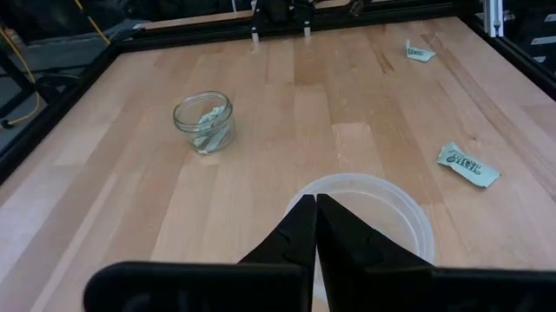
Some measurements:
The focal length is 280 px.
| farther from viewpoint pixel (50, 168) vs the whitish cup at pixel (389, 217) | pixel (50, 168) |
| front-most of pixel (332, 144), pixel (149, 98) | pixel (332, 144) |
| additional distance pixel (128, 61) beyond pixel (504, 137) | 26.3 centimetres |
